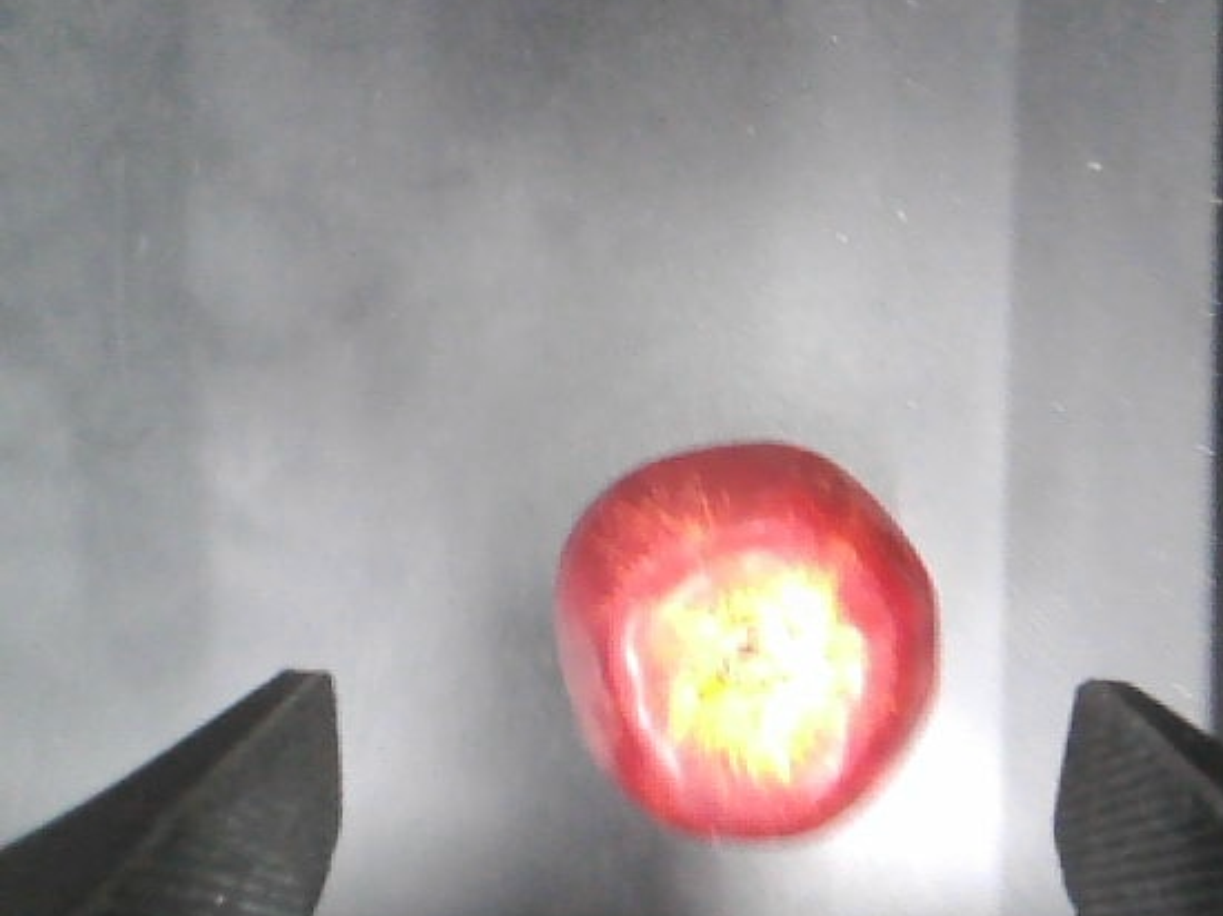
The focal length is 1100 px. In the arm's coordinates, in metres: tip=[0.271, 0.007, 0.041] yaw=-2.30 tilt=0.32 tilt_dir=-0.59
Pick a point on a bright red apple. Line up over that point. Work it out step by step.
Bright red apple: at (748, 628)
Where the gripper would land: (725, 646)
Error right in the image ≈ 0.004 m
Error up in the image ≈ 0.003 m
Image right, in the arm's axes = (cos(yaw), sin(yaw)) = (cos(-2.30), sin(-2.30)) = (-0.666, -0.746)
Image up, in the arm's axes = (-sin(yaw), cos(yaw)) = (0.746, -0.666)
Move = error right · image right + error up · image up = 0.004 · (-0.666, -0.746) + 0.003 · (0.746, -0.666) = (0.000, -0.005) m
Goal = tip + move = (0.271, 0.007) + (0.000, -0.005) = (0.271, 0.002) m
Length of the move = √(0.000² + (-0.005)²) = 0.005 m
Lined up already (within 0.02 m)? 0.005 < 0.02, so yes
